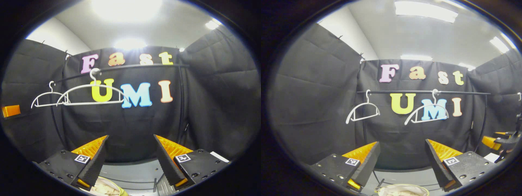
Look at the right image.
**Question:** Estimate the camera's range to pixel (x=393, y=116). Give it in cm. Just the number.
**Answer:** 111.5

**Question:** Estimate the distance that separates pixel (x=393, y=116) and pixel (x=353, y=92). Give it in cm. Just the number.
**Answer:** 69.1

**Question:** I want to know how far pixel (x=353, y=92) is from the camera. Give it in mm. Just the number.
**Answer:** 1177

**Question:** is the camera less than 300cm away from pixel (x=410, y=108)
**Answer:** Yes.

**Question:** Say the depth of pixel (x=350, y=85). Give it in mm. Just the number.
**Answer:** 1116

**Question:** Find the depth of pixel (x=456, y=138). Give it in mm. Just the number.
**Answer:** 951

